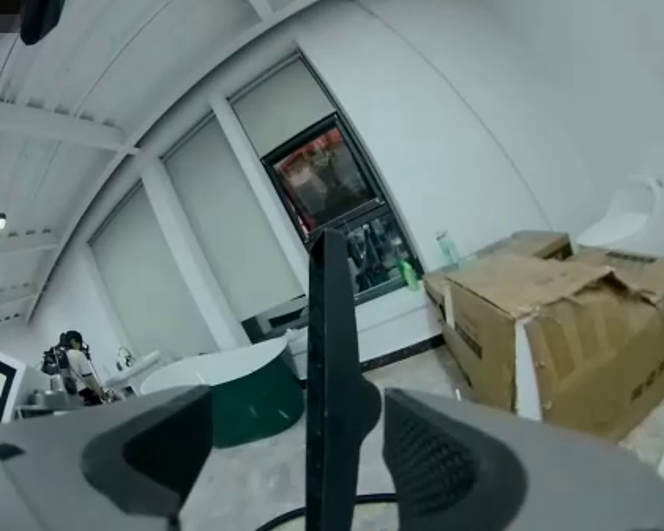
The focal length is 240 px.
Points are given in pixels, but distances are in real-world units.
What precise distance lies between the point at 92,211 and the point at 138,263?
3.123 feet

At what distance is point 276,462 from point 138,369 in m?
1.73

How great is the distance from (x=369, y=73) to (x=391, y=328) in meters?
1.80

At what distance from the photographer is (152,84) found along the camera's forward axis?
134.2 centimetres

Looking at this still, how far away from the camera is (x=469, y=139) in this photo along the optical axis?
1.37 metres

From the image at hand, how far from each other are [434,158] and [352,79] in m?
0.79

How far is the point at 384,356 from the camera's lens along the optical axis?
1696 mm

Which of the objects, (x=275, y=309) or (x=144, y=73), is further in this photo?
(x=275, y=309)

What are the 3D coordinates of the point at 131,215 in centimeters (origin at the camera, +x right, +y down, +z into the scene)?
(-216.7, -57.2, 202.9)

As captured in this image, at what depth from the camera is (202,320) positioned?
2.02 metres

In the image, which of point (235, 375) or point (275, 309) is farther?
point (275, 309)

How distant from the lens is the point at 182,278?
2001 millimetres

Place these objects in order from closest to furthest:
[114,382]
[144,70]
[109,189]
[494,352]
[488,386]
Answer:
[494,352], [488,386], [144,70], [114,382], [109,189]

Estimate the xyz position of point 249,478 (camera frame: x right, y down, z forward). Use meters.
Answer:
(-0.421, 1.203, 1.007)

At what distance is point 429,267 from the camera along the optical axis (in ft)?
5.01

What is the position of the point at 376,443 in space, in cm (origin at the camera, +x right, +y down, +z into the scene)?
(24.4, 88.7, 102.9)

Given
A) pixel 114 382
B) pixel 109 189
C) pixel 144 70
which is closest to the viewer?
pixel 144 70

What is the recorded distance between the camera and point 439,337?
160.3 cm

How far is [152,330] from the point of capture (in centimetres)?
218.2

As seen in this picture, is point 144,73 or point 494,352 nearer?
point 494,352

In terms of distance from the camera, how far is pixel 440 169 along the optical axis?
1.43 meters

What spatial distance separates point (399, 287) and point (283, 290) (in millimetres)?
929

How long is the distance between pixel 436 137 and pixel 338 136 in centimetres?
75.5
